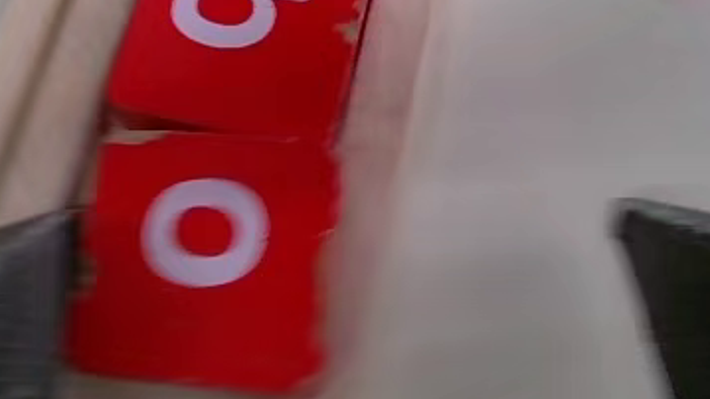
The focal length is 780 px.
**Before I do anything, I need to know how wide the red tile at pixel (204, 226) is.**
3.0 centimeters.

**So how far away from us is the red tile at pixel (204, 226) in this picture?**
10.1 centimeters.

